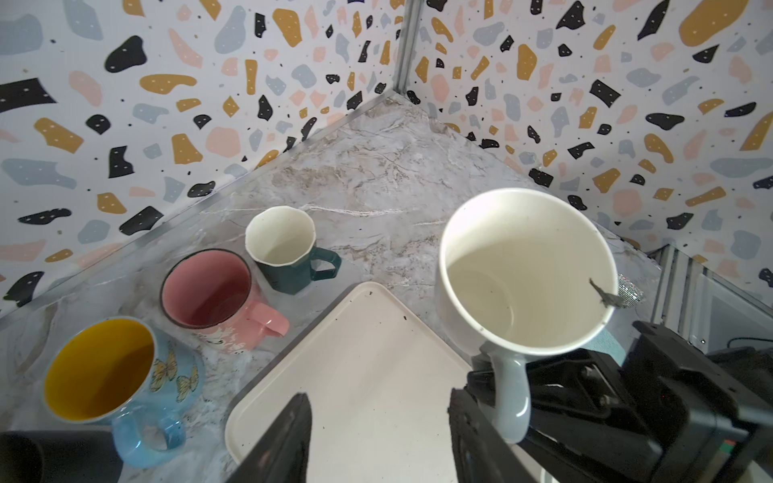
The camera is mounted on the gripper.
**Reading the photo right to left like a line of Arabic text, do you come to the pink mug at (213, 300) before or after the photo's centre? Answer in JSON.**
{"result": "after"}

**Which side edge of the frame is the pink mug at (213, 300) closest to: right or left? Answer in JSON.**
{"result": "left"}

